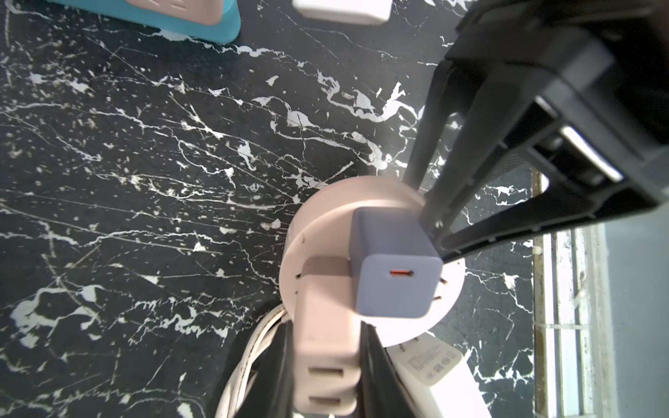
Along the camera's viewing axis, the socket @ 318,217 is 10.6 cm out.
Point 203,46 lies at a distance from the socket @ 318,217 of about 15.8 cm.
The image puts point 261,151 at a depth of 17.3 cm.
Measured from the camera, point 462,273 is 12.2 cm away.
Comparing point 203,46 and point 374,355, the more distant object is point 203,46.
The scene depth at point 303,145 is 18.2 cm.
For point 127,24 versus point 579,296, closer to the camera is point 127,24.
